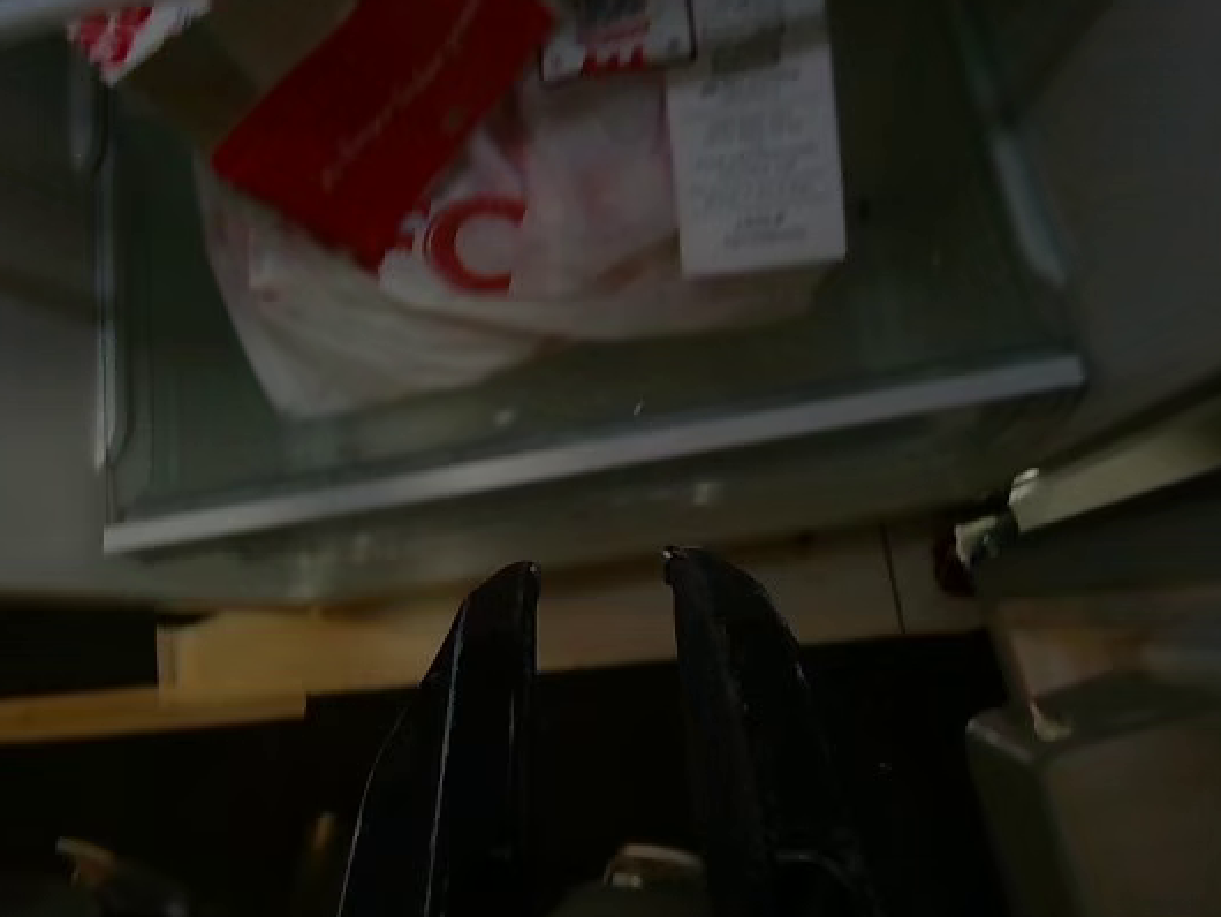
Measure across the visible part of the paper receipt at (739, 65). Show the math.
Actual size ≈ 3.5 cm
Edge pixels: (676, 71), (828, 57)
Size in pixels = √((828 − 676)² + (71 − 57)²) = 153 px
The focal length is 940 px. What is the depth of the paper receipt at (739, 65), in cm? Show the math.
Depth = focal length × actual size / size in pixels = 940 × 3.5 / 153 = 21.5 cm
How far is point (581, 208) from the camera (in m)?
0.230
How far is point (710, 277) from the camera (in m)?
0.242
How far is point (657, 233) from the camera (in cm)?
23.1
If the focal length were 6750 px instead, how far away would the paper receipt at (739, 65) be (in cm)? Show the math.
Depth = focal length × actual size / size in pixels = 6750 × 3.5 / 153 = 154.4 cm
